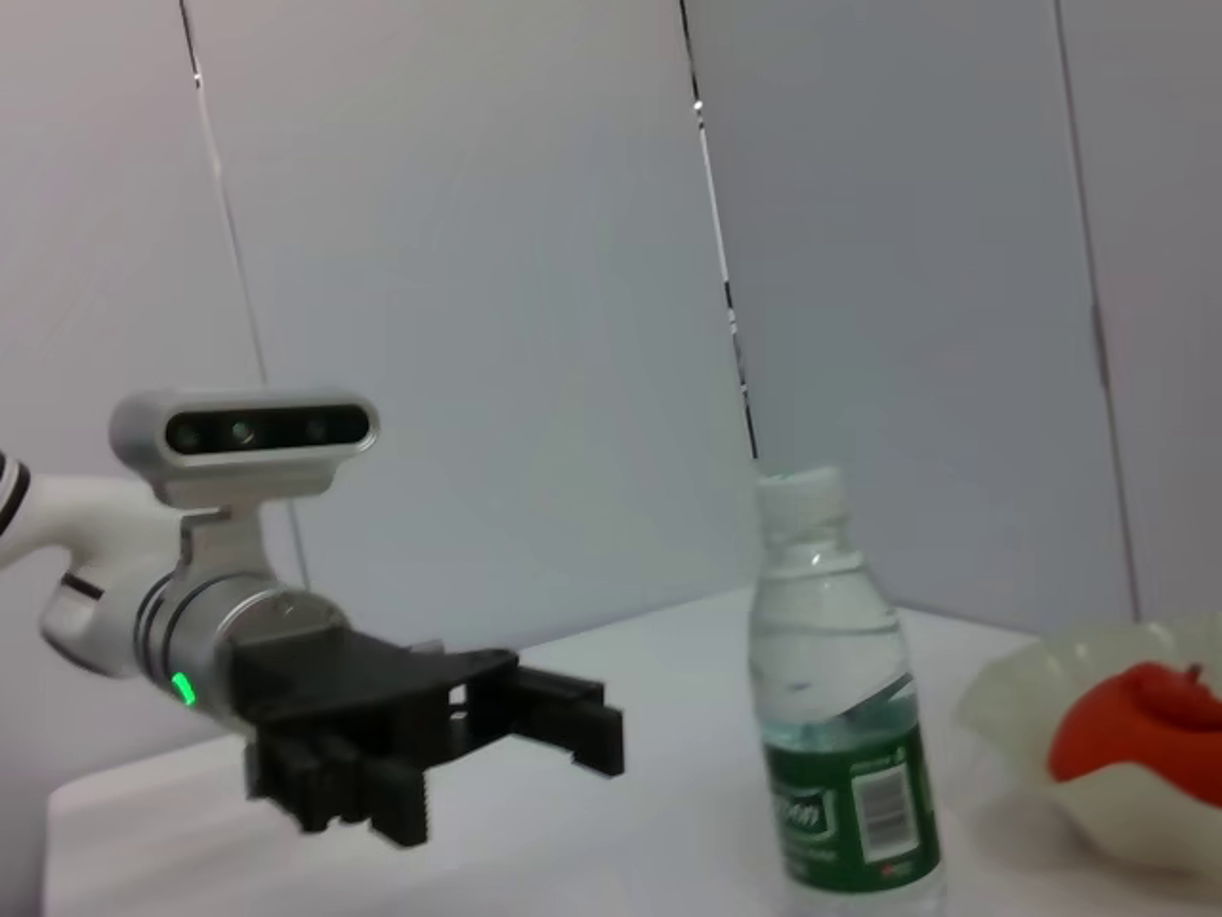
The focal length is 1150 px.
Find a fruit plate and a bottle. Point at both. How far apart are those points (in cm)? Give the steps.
Fruit plate: at (1032, 698), depth ≈ 52.7 cm
Bottle: at (839, 717), depth ≈ 40.8 cm
Gap across the image ≈ 11.0 cm
Depth gap = 52.7 - 40.8 = 11.9 cm
Straight-line distance = √(gap across the image² + depth gap²) = √(11.0² + 11.9²) = 16.2 cm
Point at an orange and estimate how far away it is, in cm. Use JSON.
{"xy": [1144, 723], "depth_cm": 44.6}
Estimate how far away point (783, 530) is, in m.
0.415
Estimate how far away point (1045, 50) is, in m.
0.666
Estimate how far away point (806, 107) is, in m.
0.874
